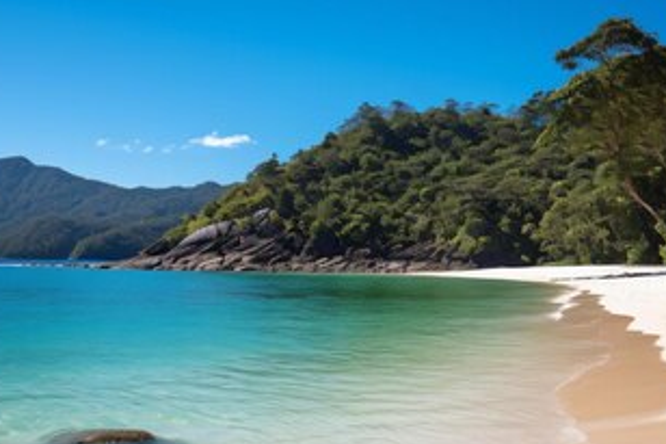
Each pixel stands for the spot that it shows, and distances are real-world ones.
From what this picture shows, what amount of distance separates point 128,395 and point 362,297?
29.3 m

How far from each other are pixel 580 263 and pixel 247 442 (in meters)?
66.8

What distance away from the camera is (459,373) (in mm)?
13483

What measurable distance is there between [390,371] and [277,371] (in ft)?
8.69

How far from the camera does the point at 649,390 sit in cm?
1083

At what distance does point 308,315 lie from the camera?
2935 centimetres

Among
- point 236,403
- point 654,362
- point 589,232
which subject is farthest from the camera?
point 589,232

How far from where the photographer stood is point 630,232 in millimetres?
61748

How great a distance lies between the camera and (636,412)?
9432 mm

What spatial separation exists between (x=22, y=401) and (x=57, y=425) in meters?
2.29

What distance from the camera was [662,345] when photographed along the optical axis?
1585 cm

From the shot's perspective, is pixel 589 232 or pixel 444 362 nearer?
pixel 444 362

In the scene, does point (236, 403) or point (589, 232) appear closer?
point (236, 403)

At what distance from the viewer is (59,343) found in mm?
20359

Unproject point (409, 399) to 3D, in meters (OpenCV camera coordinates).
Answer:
(1.32, 3.21, 11.13)

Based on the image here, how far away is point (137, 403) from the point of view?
1157 cm

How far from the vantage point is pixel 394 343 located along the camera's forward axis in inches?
744

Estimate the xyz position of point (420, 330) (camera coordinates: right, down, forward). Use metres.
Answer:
(2.95, 3.87, 22.01)

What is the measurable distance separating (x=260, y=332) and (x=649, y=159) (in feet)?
122

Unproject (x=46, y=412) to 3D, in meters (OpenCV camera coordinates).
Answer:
(-5.36, 3.56, 10.79)

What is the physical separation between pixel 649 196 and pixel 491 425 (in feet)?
180

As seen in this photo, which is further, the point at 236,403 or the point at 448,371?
the point at 448,371

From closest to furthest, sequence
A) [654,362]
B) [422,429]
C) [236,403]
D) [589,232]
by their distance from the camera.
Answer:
1. [422,429]
2. [236,403]
3. [654,362]
4. [589,232]
